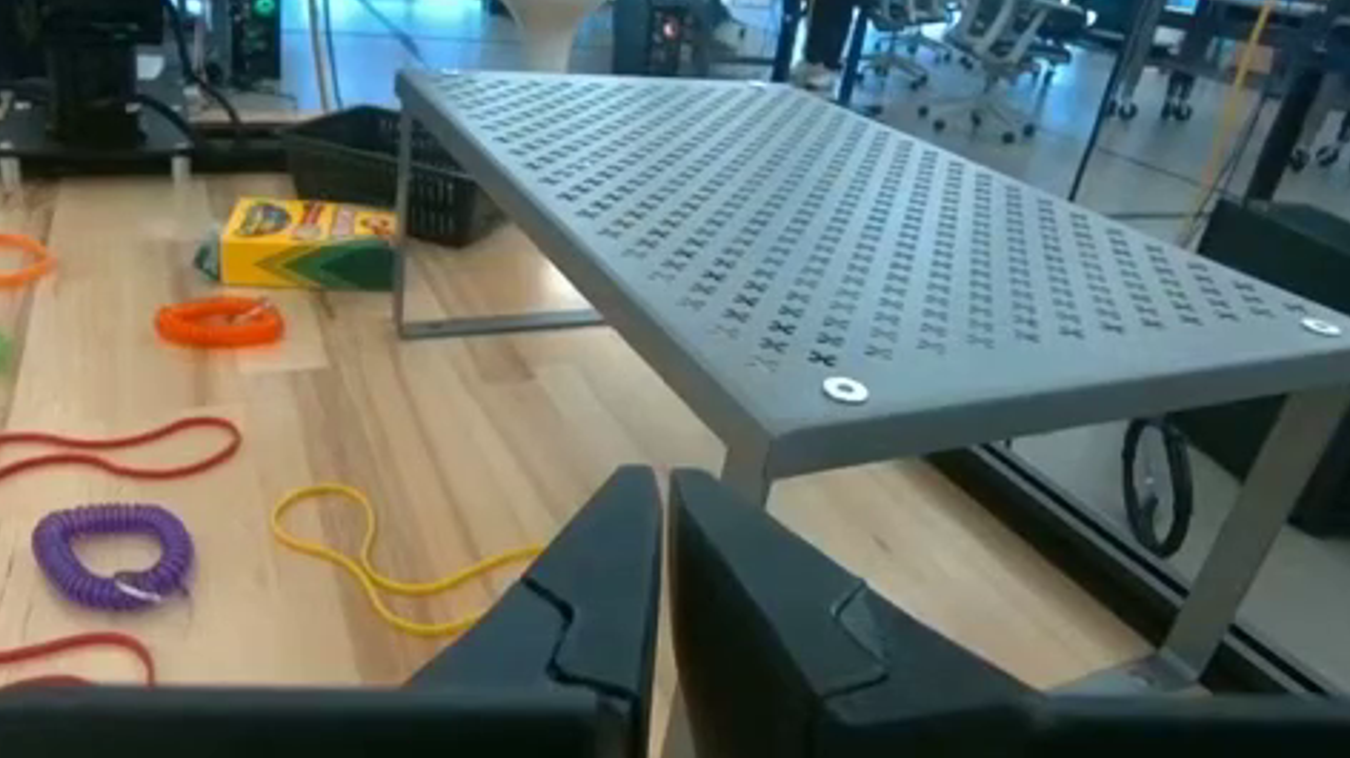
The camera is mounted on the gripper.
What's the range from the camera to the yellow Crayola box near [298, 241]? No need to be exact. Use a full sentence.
From where the picture was taken, the yellow Crayola box near [298, 241] is about 52 centimetres away.
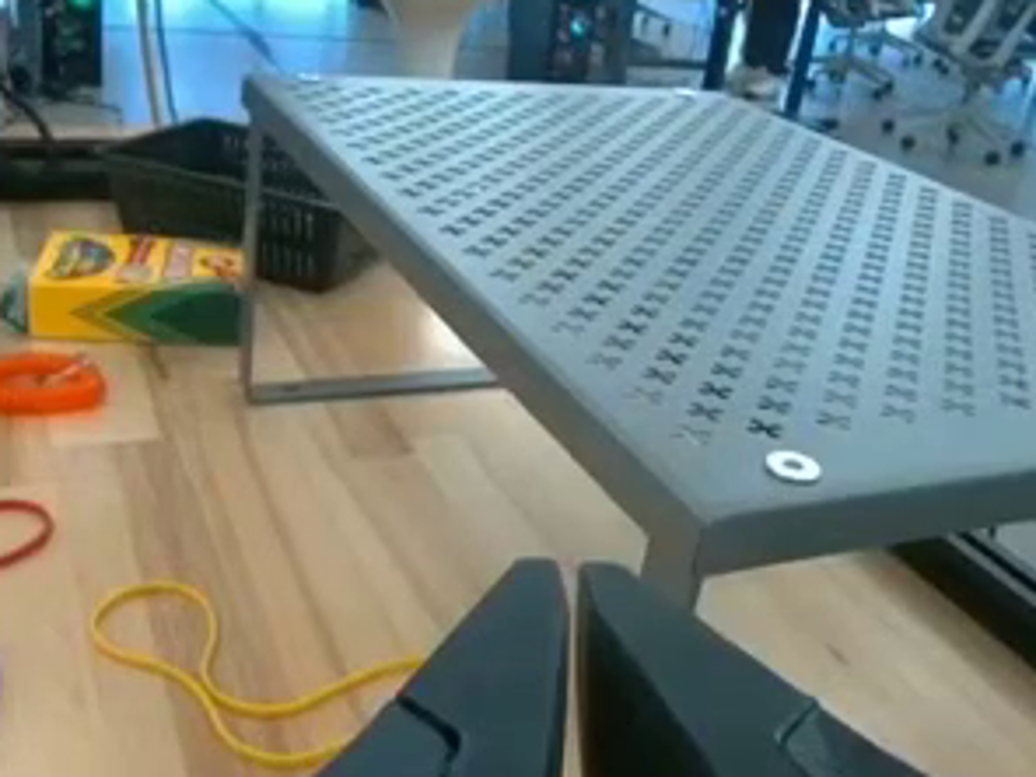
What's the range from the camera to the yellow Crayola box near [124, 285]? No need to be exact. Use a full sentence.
From where the picture was taken, the yellow Crayola box near [124, 285] is about 52 centimetres away.
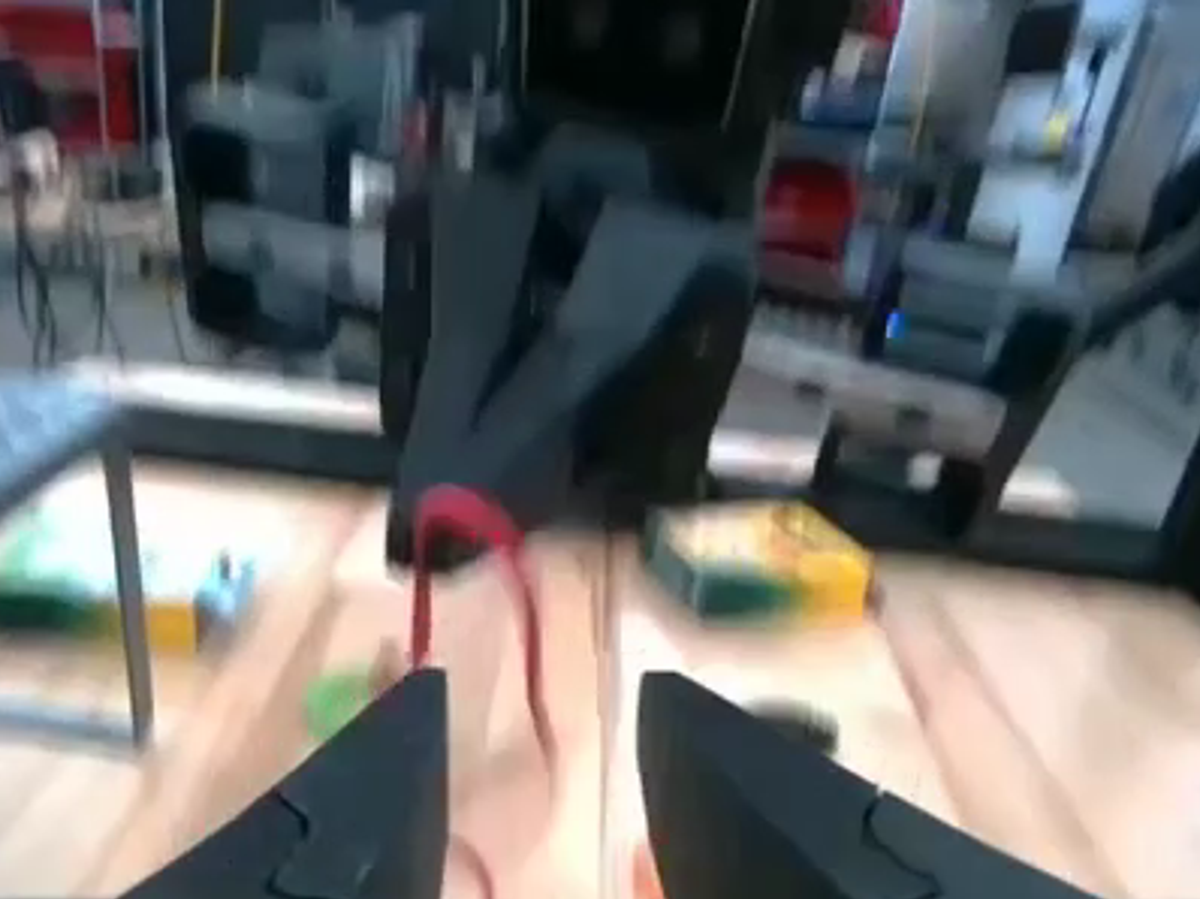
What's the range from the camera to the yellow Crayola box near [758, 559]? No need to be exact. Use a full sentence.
From where the picture was taken, the yellow Crayola box near [758, 559] is about 50 centimetres away.
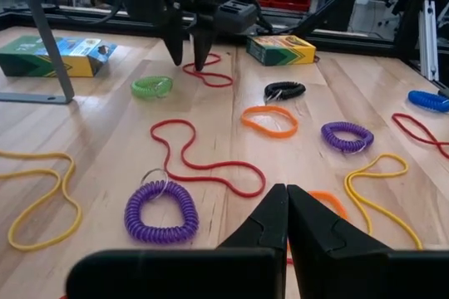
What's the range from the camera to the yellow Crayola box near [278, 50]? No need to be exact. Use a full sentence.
From where the picture was taken, the yellow Crayola box near [278, 50] is about 43 centimetres away.
